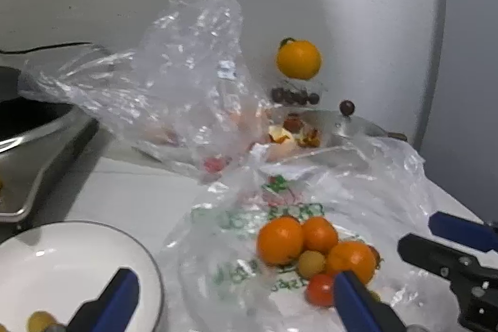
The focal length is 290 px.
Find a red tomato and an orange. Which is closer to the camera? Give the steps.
Red tomato: pixel (321, 284), depth ≈ 22.1 cm
Orange: pixel (281, 238), depth ≈ 25.0 cm
Compare the depths: 22.1 < 25.0
Closer to the camera: red tomato
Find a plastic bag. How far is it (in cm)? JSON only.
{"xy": [183, 98], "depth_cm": 37.3}
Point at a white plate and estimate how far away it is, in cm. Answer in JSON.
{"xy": [56, 266], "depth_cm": 22.6}
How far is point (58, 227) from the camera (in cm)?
24.1
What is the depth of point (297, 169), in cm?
34.4
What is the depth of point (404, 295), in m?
0.232
